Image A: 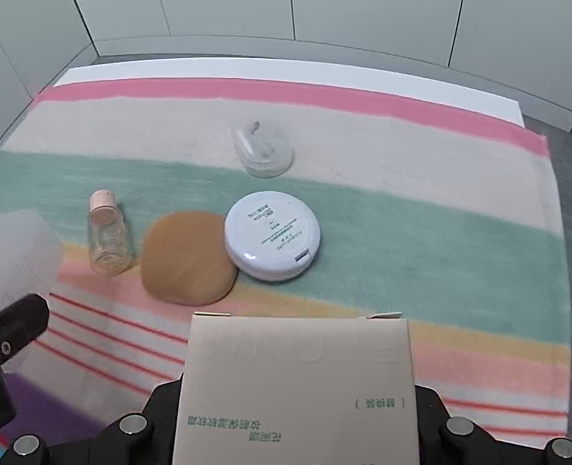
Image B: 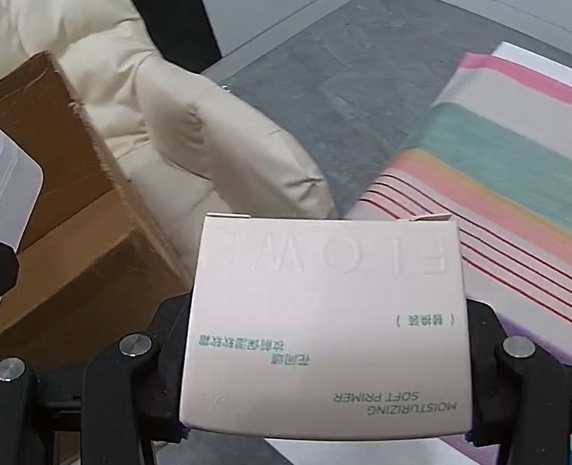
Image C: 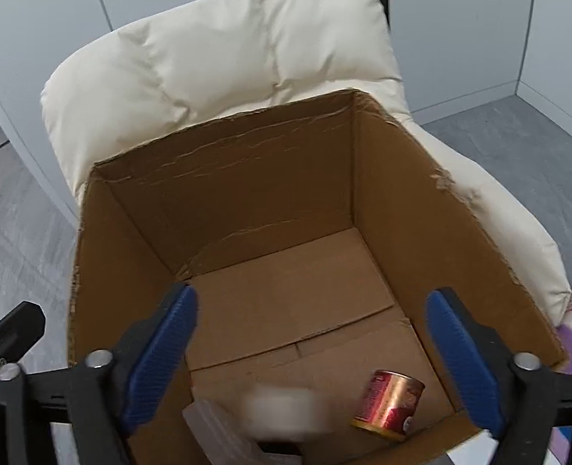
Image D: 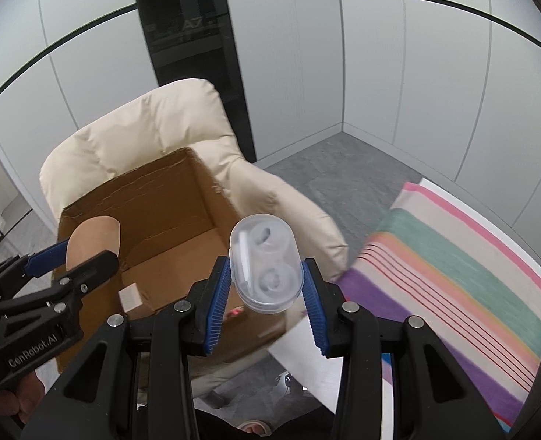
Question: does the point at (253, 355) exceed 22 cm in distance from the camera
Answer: Yes

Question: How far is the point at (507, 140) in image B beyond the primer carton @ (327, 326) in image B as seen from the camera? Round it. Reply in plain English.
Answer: The point at (507, 140) in image B is 33 cm farther back.

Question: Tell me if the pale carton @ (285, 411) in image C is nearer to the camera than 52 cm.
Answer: Yes

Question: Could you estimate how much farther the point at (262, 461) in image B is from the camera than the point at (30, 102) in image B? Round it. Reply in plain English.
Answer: Approximately 32 cm.

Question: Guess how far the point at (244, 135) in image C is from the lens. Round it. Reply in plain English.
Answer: The depth is 33 cm.

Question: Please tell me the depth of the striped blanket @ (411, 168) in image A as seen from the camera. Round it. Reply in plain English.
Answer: Somewhere near 26 cm.

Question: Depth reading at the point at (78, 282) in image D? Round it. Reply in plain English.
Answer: The depth is 9 cm.

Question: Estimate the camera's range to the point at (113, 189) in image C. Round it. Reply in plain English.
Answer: It's about 32 cm away.

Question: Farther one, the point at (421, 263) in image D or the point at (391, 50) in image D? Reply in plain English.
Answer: That would be the point at (391, 50) in image D.

